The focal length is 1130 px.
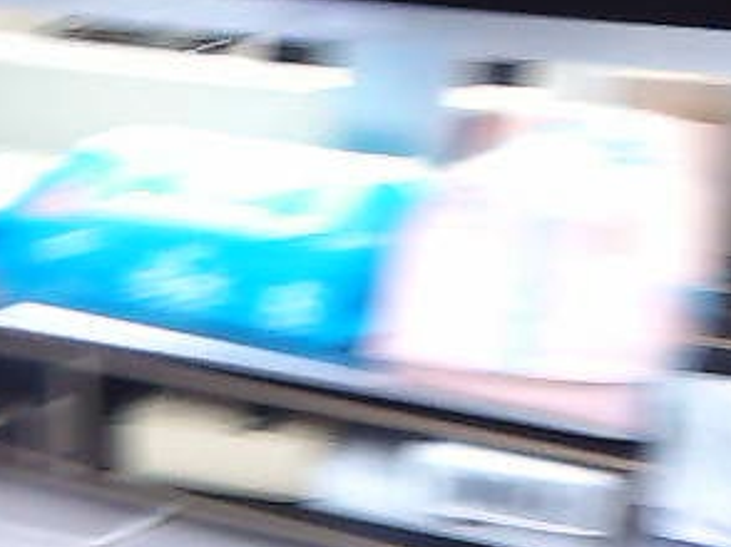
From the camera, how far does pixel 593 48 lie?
465mm

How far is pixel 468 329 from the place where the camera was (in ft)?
1.438

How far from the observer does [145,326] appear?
1.637 feet

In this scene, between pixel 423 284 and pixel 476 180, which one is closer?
pixel 423 284

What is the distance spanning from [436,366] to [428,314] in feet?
0.066

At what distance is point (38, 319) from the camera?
20.06 inches

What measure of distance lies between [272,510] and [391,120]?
20.4 cm

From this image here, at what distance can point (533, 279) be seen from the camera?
445mm

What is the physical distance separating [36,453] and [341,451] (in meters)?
0.145

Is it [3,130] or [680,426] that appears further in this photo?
[3,130]

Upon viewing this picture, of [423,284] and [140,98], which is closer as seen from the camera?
[423,284]

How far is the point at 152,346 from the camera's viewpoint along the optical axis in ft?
1.613

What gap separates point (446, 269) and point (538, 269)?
0.117 feet

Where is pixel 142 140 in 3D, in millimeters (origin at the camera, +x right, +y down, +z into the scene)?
(-116, -69, 582)

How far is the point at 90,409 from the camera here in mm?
518

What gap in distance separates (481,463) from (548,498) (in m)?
0.030

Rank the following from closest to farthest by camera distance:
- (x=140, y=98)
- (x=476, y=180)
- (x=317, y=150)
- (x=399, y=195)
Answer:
1. (x=476, y=180)
2. (x=399, y=195)
3. (x=317, y=150)
4. (x=140, y=98)

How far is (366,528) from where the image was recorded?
0.508 meters

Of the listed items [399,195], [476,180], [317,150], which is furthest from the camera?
[317,150]

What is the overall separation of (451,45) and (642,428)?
0.572ft

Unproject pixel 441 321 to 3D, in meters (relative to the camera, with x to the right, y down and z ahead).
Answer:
(0.029, 0.019, 0.441)

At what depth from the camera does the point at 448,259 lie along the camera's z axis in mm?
452

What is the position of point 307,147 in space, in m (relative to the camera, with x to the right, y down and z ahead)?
(-0.030, -0.065, 0.583)
